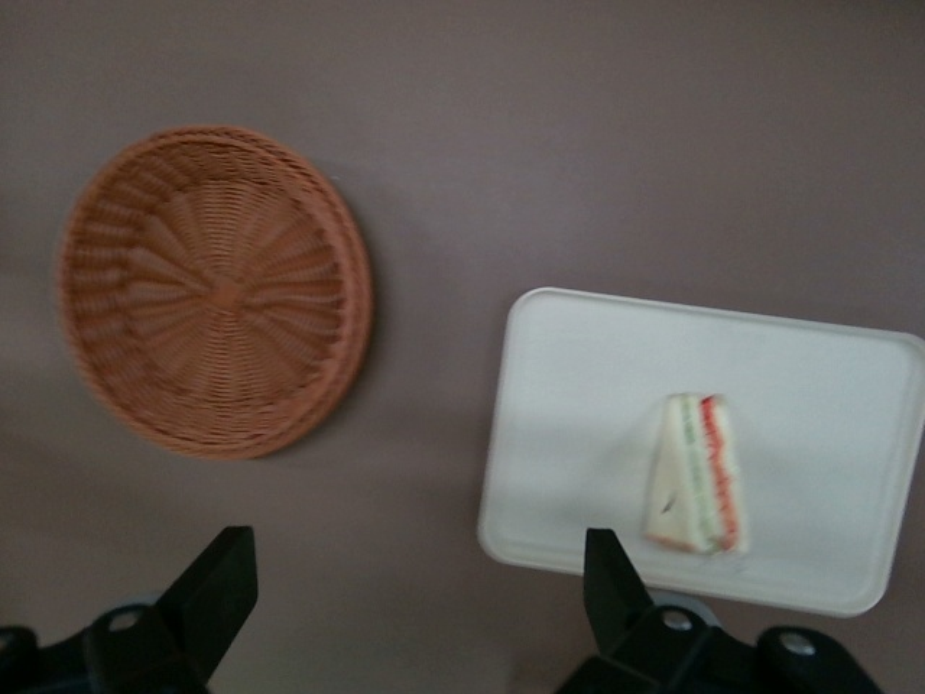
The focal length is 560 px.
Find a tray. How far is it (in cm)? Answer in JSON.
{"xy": [827, 398], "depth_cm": 50.7}
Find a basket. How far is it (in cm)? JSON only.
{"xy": [217, 288], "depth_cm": 53.1}
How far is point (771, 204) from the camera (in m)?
0.494
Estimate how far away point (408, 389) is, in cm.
53.7
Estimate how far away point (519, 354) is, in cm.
52.5
